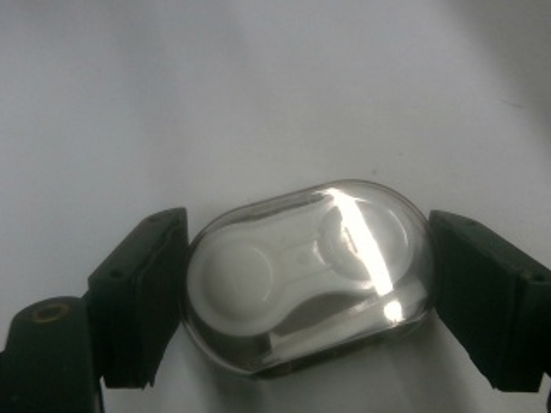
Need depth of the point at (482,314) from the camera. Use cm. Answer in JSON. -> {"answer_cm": 6.9}
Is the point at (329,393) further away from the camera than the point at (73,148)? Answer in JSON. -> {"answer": false}
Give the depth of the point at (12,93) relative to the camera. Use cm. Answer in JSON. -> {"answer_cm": 12.7}
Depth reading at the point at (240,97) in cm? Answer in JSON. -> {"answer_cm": 12.6}
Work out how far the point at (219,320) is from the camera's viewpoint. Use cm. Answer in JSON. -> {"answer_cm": 8.5}
